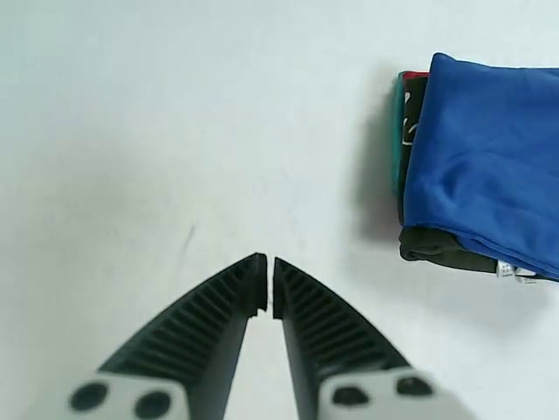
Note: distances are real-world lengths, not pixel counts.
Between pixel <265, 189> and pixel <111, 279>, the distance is 147 mm.
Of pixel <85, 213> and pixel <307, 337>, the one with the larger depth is pixel <85, 213>.
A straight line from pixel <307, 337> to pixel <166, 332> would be 34 mm long.
